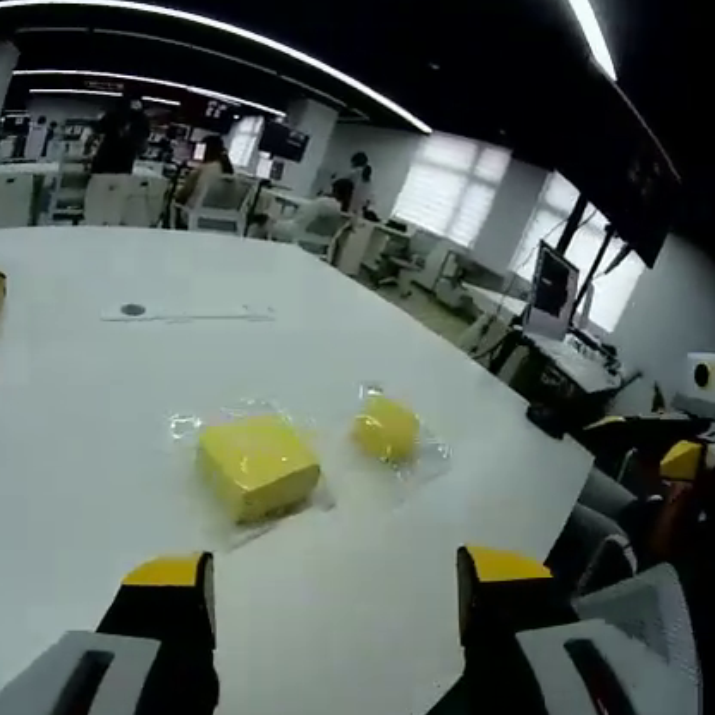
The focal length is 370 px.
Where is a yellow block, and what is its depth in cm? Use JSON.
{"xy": [258, 466], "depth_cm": 27.7}
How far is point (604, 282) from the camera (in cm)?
345.5
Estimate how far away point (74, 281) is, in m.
0.50
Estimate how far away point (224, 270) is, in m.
0.77
